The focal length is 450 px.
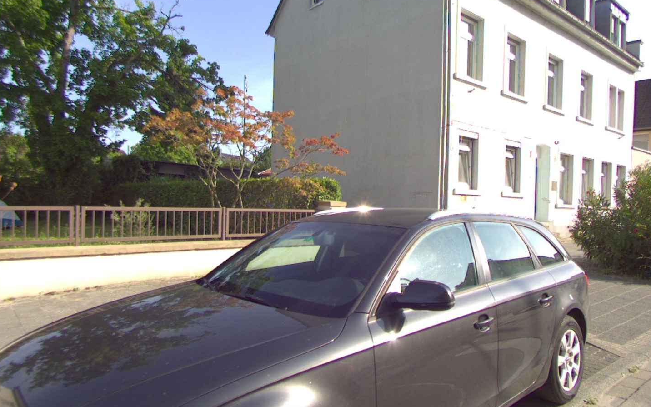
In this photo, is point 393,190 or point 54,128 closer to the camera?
point 393,190

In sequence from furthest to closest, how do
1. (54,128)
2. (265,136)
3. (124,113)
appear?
(124,113)
(54,128)
(265,136)

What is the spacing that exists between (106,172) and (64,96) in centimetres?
848

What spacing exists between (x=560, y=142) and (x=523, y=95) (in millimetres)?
3107

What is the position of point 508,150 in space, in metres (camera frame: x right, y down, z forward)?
(5.81, -1.61, 14.49)

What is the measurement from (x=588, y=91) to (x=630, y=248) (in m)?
11.3

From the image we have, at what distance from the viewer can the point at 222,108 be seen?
8989mm

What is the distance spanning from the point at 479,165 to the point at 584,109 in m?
8.62

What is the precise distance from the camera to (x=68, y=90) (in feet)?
54.8

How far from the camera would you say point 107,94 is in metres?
16.6

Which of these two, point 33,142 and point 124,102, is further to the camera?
point 124,102

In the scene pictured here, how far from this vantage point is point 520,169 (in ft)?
48.5

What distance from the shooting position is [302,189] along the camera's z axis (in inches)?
383

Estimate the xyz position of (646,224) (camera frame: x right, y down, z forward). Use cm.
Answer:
(645, 41, 921)

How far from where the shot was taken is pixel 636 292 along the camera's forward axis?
7.53 metres

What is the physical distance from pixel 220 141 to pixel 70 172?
1179 centimetres

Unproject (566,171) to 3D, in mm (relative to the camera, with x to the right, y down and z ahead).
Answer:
(9237, -1177, 17527)

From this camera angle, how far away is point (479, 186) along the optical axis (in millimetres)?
13138

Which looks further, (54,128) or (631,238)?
(54,128)

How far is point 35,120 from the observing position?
17.3 metres

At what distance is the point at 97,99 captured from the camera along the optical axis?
16.4m

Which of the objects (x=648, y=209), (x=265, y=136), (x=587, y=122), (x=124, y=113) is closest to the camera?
(x=265, y=136)

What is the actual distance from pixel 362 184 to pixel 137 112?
10537 millimetres
